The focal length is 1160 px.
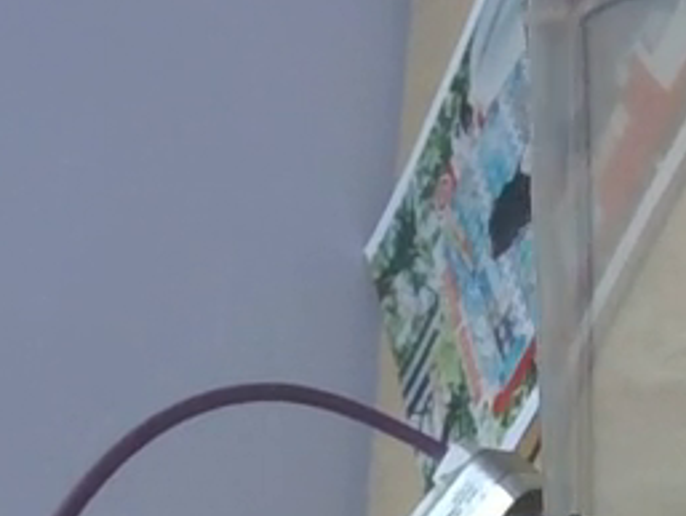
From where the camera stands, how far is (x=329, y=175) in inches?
35.79

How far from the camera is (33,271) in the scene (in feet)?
2.742

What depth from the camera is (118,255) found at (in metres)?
0.854

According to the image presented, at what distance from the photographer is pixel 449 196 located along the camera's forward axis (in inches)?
30.53

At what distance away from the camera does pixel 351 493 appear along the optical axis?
87.2cm

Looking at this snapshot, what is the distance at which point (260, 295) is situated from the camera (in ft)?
2.884

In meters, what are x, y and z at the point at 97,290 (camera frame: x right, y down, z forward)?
(-0.164, 0.024, 0.846)

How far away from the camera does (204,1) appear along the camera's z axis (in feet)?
2.948

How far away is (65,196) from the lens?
85.0 centimetres

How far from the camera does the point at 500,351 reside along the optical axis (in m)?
0.662

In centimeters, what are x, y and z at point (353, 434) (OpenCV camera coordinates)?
(1.0, 13.3, 88.1)

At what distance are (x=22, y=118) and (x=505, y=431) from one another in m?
0.412

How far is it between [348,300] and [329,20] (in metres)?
0.217

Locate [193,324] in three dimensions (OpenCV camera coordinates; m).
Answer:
(-0.102, 0.049, 0.862)
